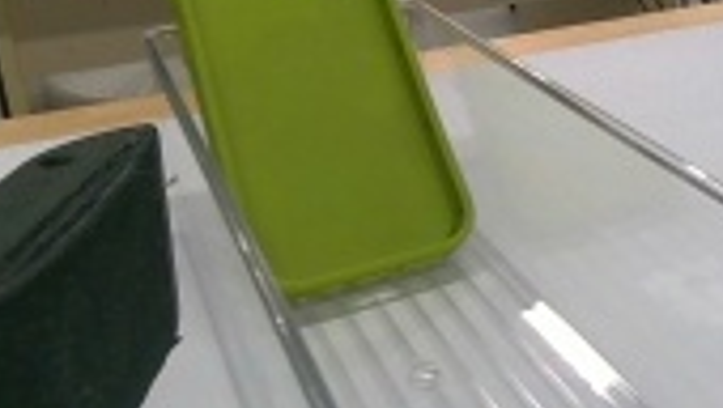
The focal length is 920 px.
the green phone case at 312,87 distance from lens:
31.6 centimetres
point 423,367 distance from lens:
26.0 centimetres
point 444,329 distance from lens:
27.4 centimetres
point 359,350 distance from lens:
26.9 centimetres
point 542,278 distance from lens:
28.2 centimetres
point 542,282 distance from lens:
28.3 centimetres
